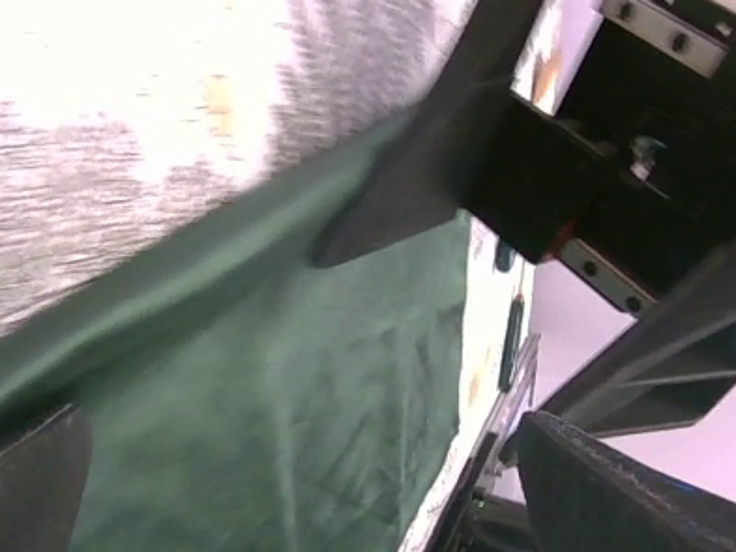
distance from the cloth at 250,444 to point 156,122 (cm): 10.6
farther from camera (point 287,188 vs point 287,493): point 287,493
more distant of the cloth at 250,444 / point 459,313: point 459,313
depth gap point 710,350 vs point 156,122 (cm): 6.1
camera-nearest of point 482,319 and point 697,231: point 697,231
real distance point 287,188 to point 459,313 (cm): 26.2
